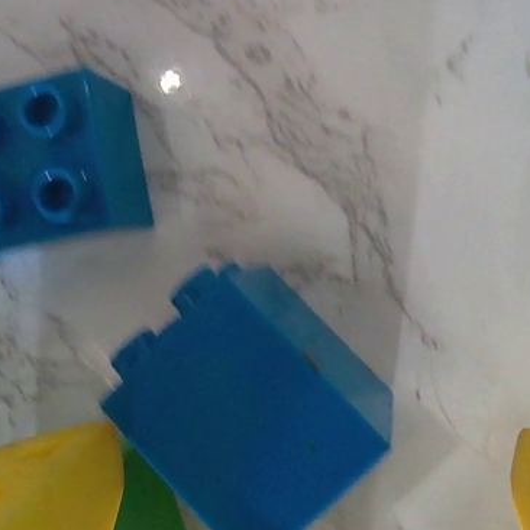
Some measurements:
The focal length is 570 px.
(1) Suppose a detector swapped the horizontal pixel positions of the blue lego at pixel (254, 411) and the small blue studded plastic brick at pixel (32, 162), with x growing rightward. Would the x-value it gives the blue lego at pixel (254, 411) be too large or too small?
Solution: Too small
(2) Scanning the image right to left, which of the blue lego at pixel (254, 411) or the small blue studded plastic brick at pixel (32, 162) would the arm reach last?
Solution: The small blue studded plastic brick
